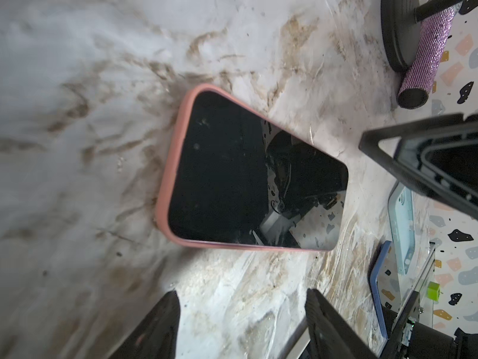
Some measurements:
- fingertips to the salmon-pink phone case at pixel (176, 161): 69 mm
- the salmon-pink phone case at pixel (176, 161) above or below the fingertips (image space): above
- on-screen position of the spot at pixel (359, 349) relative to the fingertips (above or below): below
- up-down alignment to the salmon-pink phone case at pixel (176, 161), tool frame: 57 mm up
